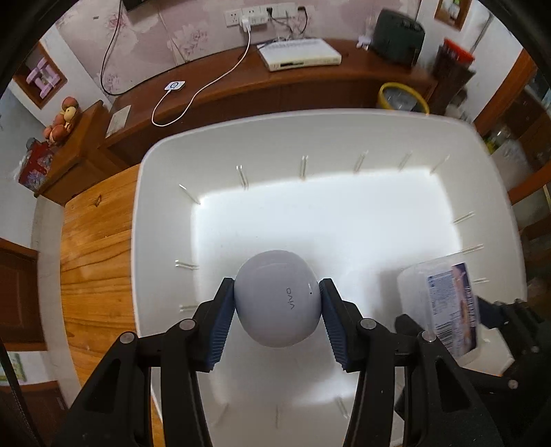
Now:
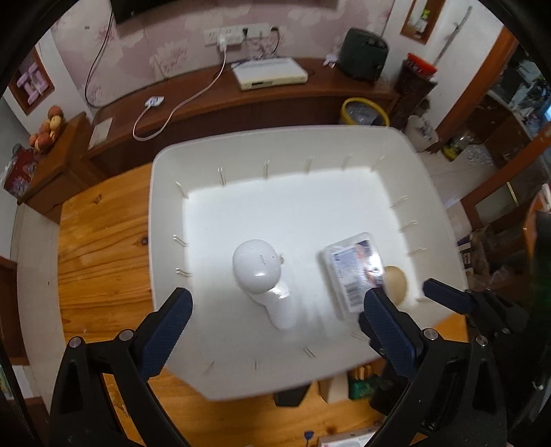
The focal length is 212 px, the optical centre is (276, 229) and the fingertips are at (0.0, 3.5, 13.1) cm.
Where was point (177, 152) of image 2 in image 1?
[177, 144]
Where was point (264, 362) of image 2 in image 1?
[286, 409]
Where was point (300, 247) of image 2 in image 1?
[352, 265]
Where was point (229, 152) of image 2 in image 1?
[251, 146]
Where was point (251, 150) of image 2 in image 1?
[282, 143]
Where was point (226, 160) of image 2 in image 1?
[248, 154]
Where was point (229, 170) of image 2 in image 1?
[253, 167]
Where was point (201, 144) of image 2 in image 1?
[213, 132]
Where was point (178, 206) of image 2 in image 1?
[183, 215]
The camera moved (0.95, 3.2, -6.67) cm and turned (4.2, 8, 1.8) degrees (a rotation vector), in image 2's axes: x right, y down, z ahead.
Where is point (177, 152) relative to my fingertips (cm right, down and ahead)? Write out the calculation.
Same point in image 1: (177, 144)
Lens distortion: large, but it has little effect on this depth
Corrected for the turn = (177, 144) rotated by (-4.2, -8, -1.8) degrees = (139, 159)
Parallax in x = 139 - 177 = -38 px
Pixels from centre = 139 - 276 = -137 px
Depth = (focal length * move right - pixels from centre * move ahead) / parallax = (212 * 0.95 - (-137) * (-6.67)) / (-38) = (201.4 - 913.79) / (-38) = -712.39 / (-38) = 18.7 cm
Right of the camera ~ -9.9 cm
Down from the camera ~ -7.9 cm
From the fingertips = (right, down, depth) - fingertips = (-9.9, -7.9, 18.7) - (0.0, 3.5, 13.1) = (-9.9, -11.4, 5.6) cm
Would closing now pinch that exact spot? no
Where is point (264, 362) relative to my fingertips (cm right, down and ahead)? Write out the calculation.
Same point in image 1: (286, 409)
Lens distortion: too large to triangulate
Depth by eye ~ 19.4 cm
Right of the camera ~ -1.3 cm
Down from the camera ~ 14.1 cm
From the fingertips = (right, down, depth) - fingertips = (-1.3, 14.1, 19.4) - (0.0, 3.5, 13.1) = (-1.3, 10.6, 6.3) cm
Would closing now pinch that exact spot? no
